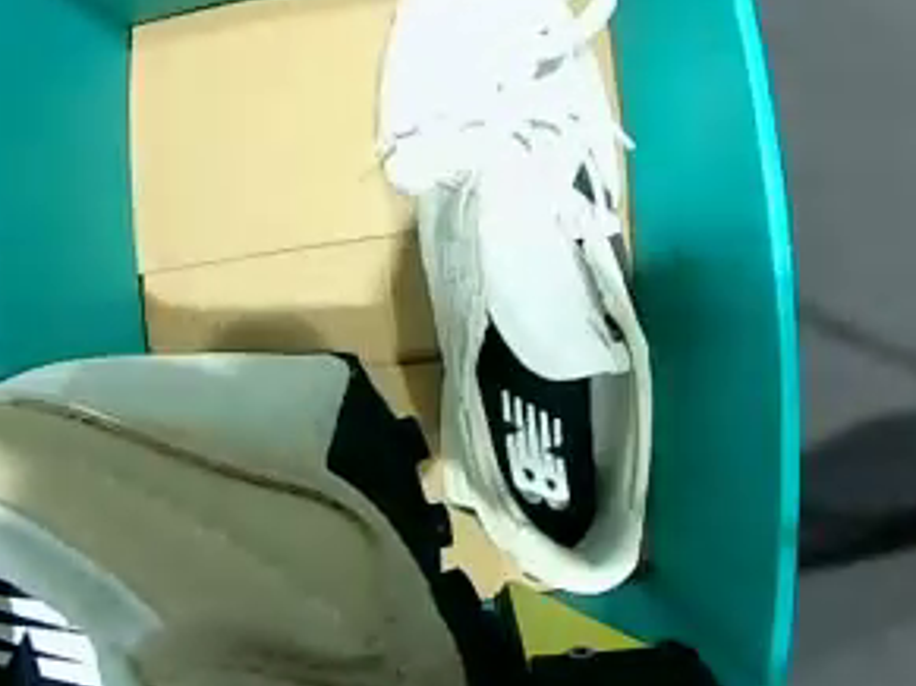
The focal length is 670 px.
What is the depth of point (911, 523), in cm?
39.0
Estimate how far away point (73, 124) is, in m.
0.264
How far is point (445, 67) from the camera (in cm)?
25.6
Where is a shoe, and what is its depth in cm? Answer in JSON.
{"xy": [530, 287], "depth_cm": 23.2}
